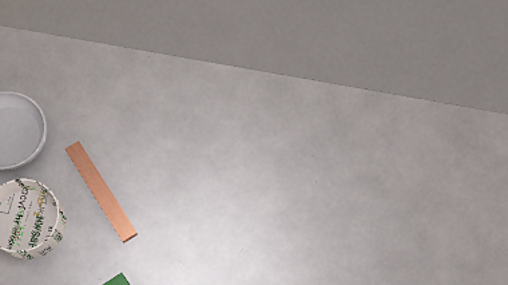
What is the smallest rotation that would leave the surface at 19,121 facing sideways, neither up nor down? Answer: 90 deg
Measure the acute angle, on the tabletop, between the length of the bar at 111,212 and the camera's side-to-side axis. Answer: 56 deg
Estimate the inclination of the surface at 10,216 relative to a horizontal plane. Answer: 0 deg
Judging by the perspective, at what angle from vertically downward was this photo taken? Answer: 21 deg
